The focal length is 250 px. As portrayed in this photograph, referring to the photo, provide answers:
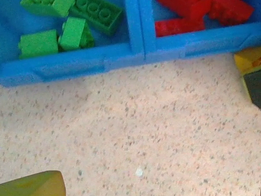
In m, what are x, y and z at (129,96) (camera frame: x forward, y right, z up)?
(0.296, -0.001, 0.001)

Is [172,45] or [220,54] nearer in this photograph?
[172,45]

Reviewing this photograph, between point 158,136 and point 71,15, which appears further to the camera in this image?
point 71,15

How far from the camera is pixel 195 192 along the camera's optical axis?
26.4 centimetres

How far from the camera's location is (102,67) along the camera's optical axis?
10.48 inches

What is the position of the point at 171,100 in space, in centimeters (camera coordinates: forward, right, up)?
(29.2, 4.8, -0.3)

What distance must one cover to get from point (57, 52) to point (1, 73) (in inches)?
2.27

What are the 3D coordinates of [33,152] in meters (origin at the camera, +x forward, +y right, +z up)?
(0.288, -0.106, -0.059)

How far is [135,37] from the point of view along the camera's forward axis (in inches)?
9.28

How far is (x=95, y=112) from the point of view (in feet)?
0.97

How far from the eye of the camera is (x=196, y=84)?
29.5 cm

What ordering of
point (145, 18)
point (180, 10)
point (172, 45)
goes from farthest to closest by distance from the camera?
point (180, 10) > point (172, 45) > point (145, 18)

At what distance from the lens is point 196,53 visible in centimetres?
27.0

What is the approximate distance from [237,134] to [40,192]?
246mm

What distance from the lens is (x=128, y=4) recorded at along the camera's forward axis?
0.700 ft

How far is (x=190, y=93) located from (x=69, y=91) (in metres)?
0.14

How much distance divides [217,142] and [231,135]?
18mm

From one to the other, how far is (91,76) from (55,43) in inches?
2.16

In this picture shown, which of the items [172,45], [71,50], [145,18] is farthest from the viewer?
[71,50]

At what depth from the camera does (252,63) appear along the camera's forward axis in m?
0.27

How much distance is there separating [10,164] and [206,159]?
0.21m

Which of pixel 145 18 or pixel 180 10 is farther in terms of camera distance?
pixel 180 10

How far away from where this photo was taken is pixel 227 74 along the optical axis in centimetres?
29.5
